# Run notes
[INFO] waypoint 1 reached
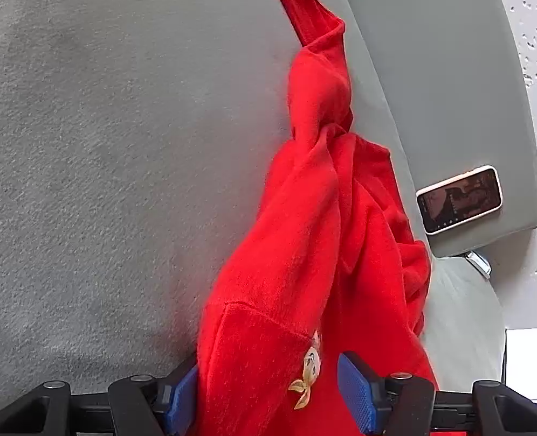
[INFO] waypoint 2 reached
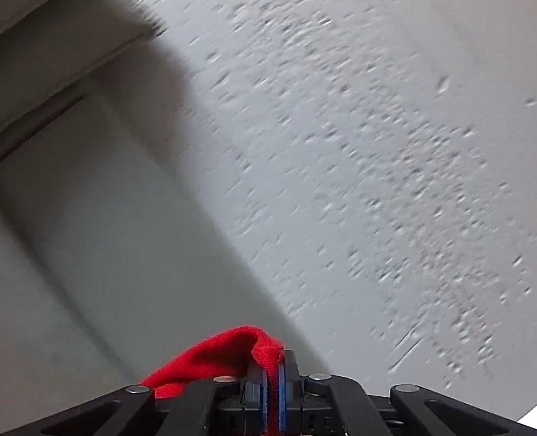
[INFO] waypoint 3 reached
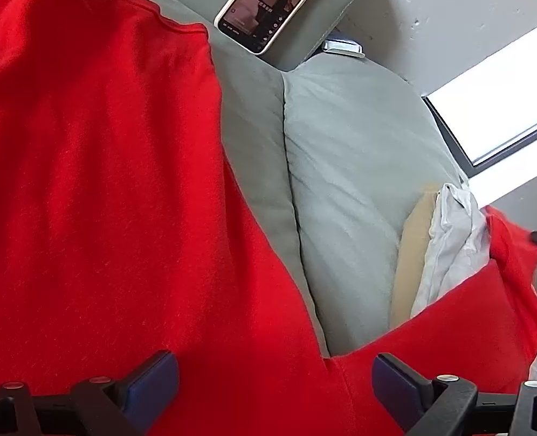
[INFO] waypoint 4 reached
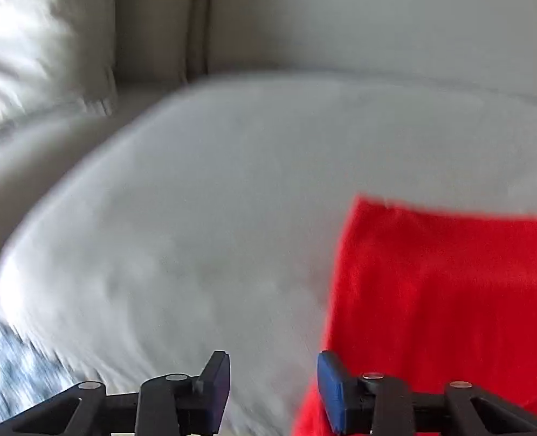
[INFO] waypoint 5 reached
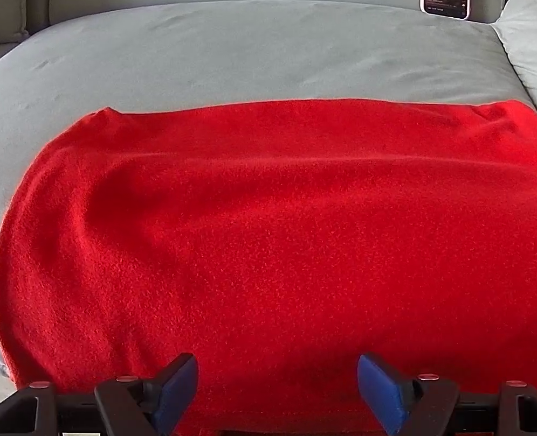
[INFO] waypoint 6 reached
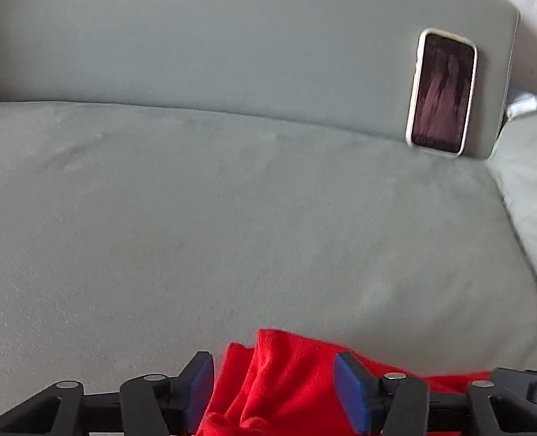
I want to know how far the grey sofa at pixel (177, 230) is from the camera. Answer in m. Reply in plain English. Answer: Looking through the camera, the grey sofa at pixel (177, 230) is about 0.275 m away.
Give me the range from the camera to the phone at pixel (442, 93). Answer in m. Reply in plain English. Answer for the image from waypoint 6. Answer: The phone at pixel (442, 93) appears at a camera distance of 0.450 m.
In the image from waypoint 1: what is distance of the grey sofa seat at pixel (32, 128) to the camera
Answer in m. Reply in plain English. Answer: Looking through the camera, the grey sofa seat at pixel (32, 128) is about 0.108 m away.
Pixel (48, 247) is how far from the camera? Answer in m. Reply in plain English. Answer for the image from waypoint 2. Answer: Looking through the camera, pixel (48, 247) is about 0.619 m away.
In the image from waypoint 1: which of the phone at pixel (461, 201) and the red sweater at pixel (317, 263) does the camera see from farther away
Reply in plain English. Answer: Seen from the camera, of the phone at pixel (461, 201) and the red sweater at pixel (317, 263) the further one is the phone.
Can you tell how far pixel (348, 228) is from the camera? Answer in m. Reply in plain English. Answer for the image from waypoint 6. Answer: The range from the camera to pixel (348, 228) is 0.309 m.
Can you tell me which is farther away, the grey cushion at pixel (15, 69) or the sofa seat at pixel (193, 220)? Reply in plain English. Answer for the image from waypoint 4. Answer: Seen from the camera, of the grey cushion at pixel (15, 69) and the sofa seat at pixel (193, 220) the further one is the grey cushion.
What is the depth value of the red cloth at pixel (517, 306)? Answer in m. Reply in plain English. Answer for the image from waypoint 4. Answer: From where the picture was taken, the red cloth at pixel (517, 306) is about 0.239 m away.
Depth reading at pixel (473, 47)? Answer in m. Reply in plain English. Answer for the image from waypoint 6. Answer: Along the camera's viewing axis, pixel (473, 47) is 0.438 m out.
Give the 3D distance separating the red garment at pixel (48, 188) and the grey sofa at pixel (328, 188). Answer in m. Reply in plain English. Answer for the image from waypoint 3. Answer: The estimated distance from the grey sofa at pixel (328, 188) to the red garment at pixel (48, 188) is 0.276 m.
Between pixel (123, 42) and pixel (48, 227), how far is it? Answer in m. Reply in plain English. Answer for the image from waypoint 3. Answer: A straight line from pixel (48, 227) to pixel (123, 42) would be 0.191 m long.
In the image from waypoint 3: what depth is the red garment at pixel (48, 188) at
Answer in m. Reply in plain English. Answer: Measured from the camera, the red garment at pixel (48, 188) is 0.162 m away.
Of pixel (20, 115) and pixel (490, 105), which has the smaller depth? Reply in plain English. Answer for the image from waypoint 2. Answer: Looking at pixel (20, 115) and pixel (490, 105), the camera sits closer to pixel (20, 115).
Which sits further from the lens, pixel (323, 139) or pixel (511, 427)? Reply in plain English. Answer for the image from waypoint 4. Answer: In terms of distance to the camera, between pixel (511, 427) and pixel (323, 139) the larger belongs to pixel (323, 139).
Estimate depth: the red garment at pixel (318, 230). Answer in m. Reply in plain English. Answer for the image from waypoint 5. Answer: The distance from the camera to the red garment at pixel (318, 230) is 0.189 m.
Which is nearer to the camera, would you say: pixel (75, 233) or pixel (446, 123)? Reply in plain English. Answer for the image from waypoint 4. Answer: Comparing pixel (75, 233) and pixel (446, 123), the smaller distance from the camera belongs to pixel (75, 233).
